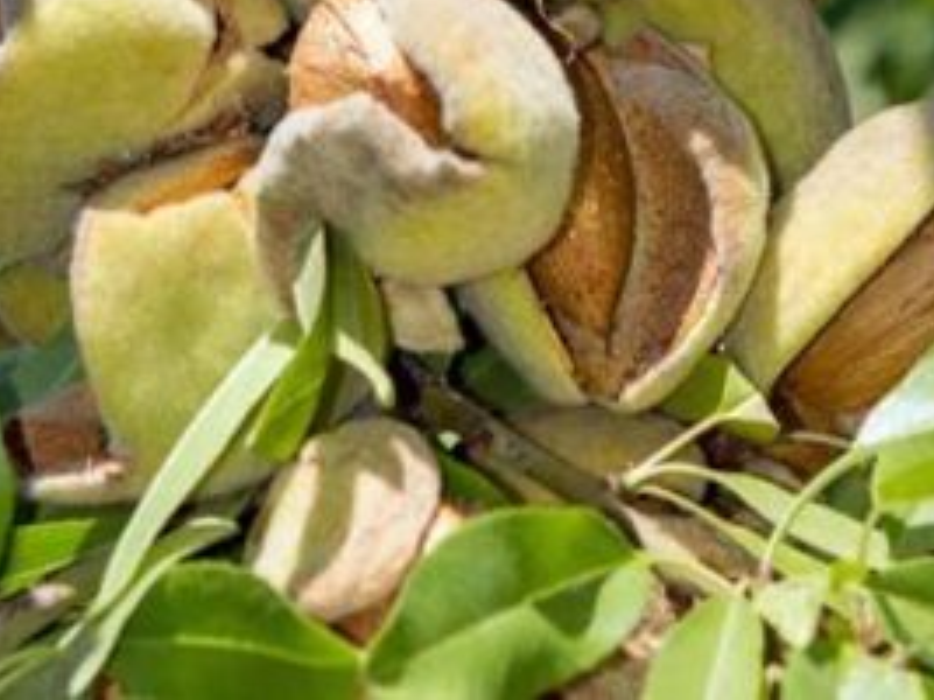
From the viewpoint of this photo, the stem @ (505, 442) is 21.1 in away.
